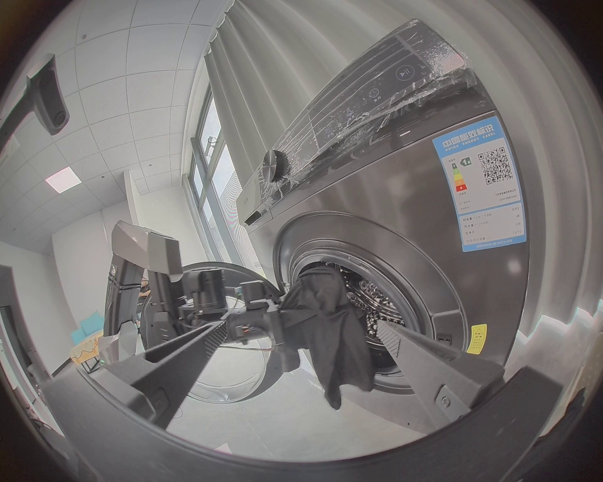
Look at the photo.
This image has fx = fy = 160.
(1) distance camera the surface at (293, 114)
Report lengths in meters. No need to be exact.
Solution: 0.68 m
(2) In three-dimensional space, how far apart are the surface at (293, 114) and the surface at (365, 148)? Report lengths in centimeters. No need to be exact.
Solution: 75 cm
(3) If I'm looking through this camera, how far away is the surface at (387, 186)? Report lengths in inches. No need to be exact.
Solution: 6 in
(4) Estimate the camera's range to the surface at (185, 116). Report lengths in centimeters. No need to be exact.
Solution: 179 cm
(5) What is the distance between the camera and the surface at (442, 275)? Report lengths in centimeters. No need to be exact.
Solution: 14 cm
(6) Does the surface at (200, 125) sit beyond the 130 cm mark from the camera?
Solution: yep
